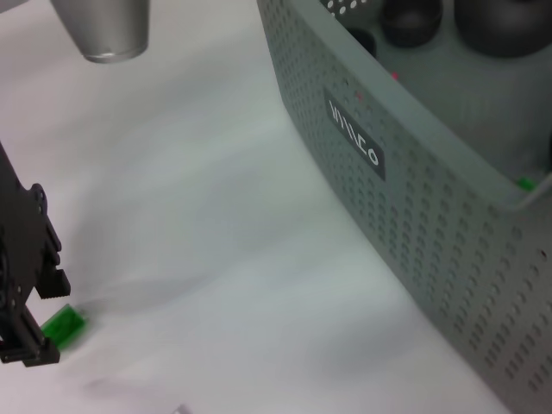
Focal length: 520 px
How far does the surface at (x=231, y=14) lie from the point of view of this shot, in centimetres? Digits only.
48.0
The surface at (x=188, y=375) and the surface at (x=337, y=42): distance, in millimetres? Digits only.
199
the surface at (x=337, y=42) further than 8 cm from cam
yes
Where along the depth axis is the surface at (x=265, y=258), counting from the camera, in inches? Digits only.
13.1
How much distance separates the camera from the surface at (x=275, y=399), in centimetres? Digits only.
28.2
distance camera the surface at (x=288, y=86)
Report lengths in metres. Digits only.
0.327
